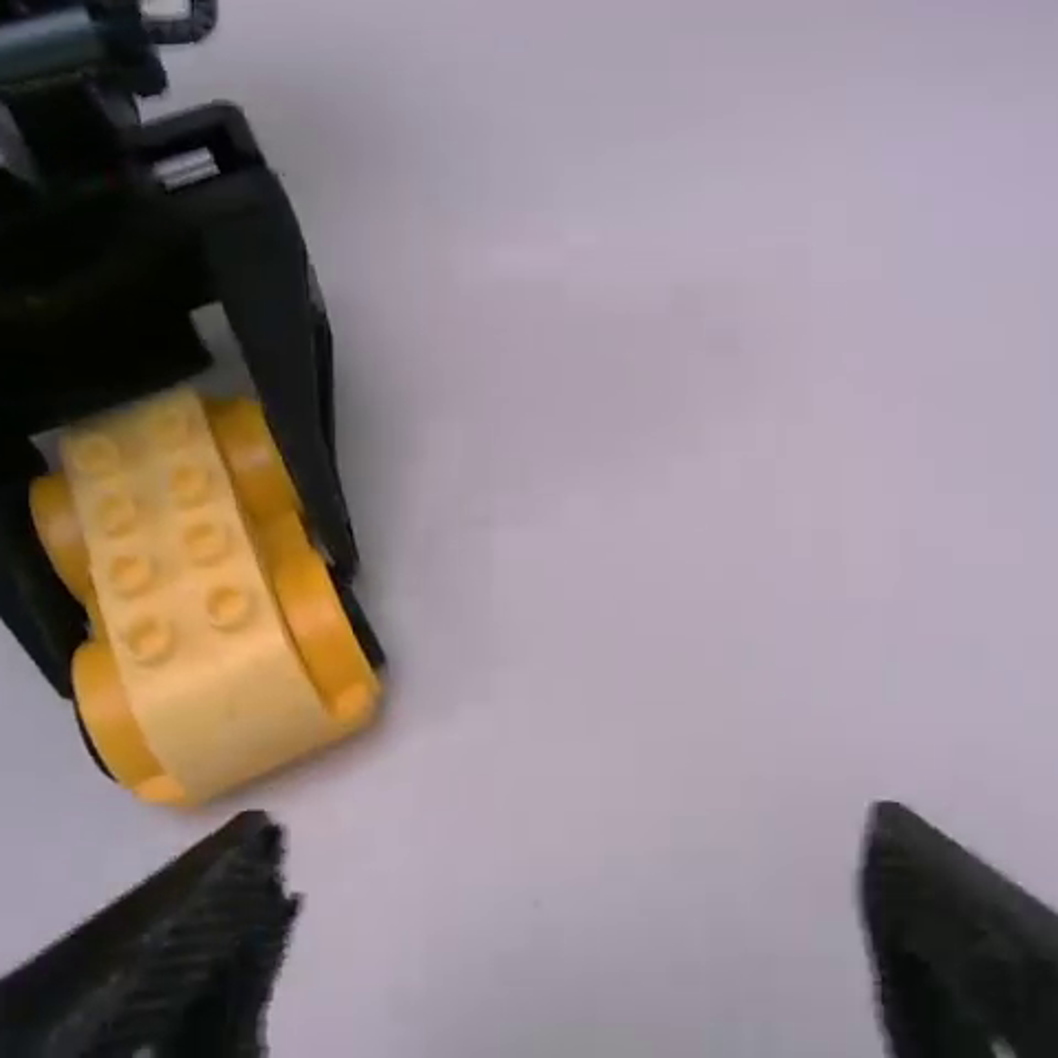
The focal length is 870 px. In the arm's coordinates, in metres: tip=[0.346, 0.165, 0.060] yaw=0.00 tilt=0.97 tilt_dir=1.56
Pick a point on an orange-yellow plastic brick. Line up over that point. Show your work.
Orange-yellow plastic brick: pixel (223, 666)
Where the gripper would land: (570, 940)
Offset right in the image ≈ -0.070 m
Offset up in the image ≈ 0.049 m
Image right, in the arm's axes = (cos(yaw), sin(yaw)) = (cos(0.00), sin(0.00)) = (1.000, 0.000)
Image up, in the arm's axes = (-sin(yaw), cos(yaw)) = (0.000, 1.000)
Move = offset right · image right + offset up · image up = -0.070 · (1.000, 0.000) + 0.049 · (0.000, 1.000) = (-0.070, 0.049) m
Target = tip + move = (0.346, 0.165) + (-0.070, 0.049) = (0.276, 0.214) m
Length of the move = √((-0.070)² + 0.049²) = 0.085 m
Lined up already (within 0.02 m)? 0.085 ≥ 0.02, so no
